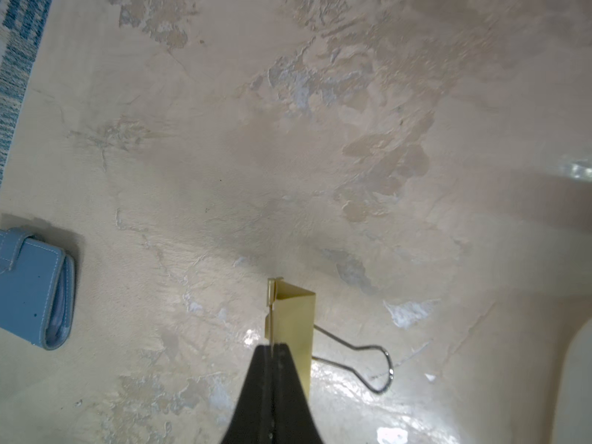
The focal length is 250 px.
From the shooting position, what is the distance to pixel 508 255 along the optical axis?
0.478 ft

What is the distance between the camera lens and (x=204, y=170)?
173mm

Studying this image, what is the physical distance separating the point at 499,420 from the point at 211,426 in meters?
0.17

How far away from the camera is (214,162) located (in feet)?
0.56

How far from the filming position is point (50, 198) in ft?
0.64

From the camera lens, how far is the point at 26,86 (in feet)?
0.67

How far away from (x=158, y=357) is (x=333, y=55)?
0.23 m

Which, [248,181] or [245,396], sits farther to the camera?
[248,181]

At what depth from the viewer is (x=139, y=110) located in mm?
182

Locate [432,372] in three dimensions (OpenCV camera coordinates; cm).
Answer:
(7.6, 7.9, 15.0)

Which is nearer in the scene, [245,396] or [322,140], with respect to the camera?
[245,396]

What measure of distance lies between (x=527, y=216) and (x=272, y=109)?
0.514ft

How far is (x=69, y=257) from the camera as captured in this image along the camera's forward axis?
0.18 m

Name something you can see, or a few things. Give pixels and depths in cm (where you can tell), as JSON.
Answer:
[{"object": "blue wallet", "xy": [16, 284], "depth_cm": 17.5}, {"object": "yellow clip", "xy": [291, 315]}, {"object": "table", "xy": [238, 154], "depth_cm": 16.9}]

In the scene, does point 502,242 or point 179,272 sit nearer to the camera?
point 502,242

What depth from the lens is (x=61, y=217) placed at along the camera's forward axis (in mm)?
193

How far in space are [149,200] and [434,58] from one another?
0.21 m

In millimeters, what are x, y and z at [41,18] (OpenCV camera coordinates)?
(-235, -177, 203)
